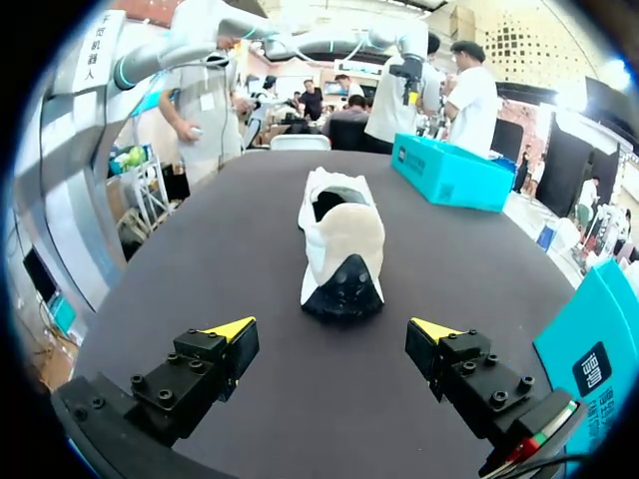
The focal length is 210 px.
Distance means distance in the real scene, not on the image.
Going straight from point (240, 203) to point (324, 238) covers 0.339 m.
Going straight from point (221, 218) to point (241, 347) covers 0.359 m.
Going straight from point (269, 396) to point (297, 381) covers 0.030 m.
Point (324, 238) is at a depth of 0.179 m.
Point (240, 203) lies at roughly 0.436 m from the camera.
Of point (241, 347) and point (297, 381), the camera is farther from point (297, 381).
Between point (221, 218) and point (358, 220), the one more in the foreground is point (358, 220).
